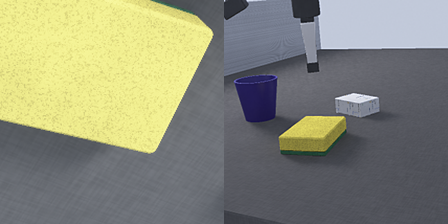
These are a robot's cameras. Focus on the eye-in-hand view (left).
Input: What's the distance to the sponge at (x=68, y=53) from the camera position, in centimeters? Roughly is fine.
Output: 20 centimeters
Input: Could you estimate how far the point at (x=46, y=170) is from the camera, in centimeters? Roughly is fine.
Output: 27 centimeters
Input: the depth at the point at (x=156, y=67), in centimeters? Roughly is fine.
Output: 21 centimeters
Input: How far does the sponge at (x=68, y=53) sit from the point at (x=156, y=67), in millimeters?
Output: 43 millimeters
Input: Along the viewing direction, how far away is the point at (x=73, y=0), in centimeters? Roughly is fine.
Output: 19 centimeters
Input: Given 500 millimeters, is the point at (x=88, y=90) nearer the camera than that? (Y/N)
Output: Y
